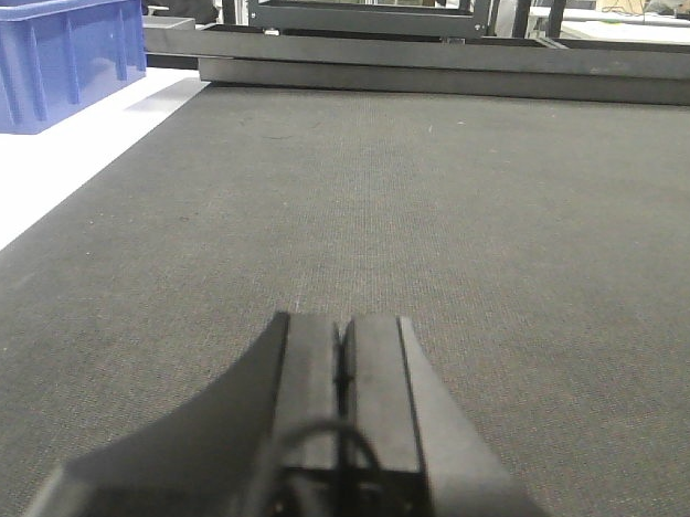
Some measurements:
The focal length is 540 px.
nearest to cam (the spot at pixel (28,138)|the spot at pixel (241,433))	the spot at pixel (241,433)
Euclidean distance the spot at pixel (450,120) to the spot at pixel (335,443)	77 centimeters
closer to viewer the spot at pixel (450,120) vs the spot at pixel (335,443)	the spot at pixel (335,443)
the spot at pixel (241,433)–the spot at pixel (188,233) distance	41 centimeters
